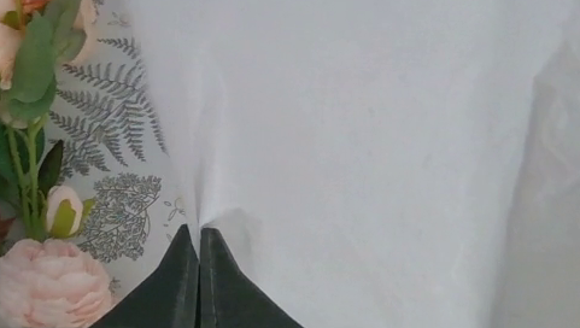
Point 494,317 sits 36 centimeters from the camera.
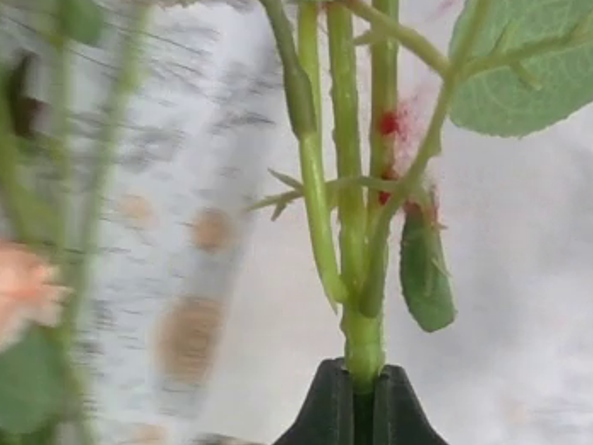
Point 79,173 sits 36 centimeters from the camera.
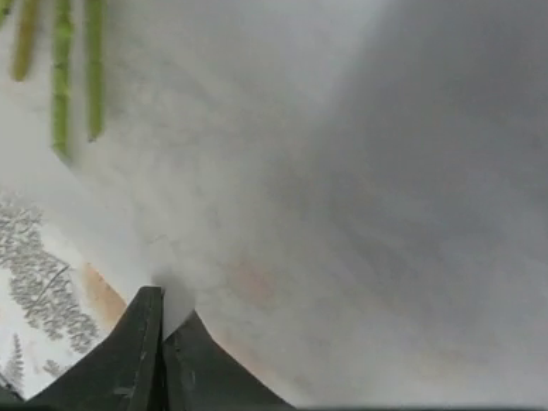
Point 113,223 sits 19 centimeters from the camera.
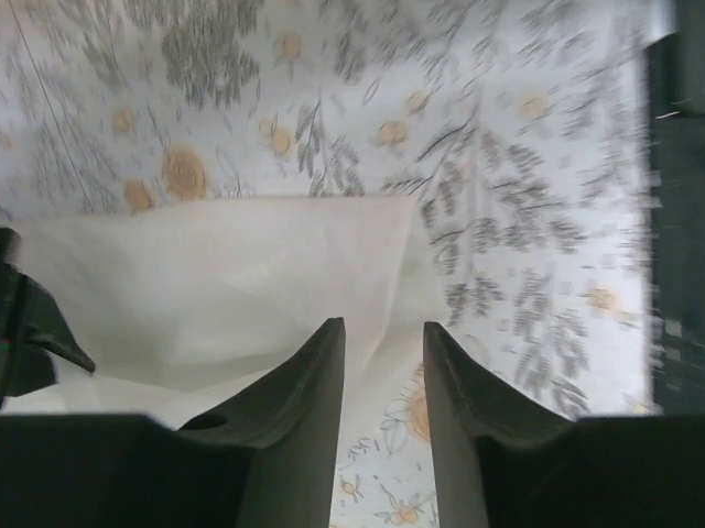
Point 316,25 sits 23 centimeters from the camera.
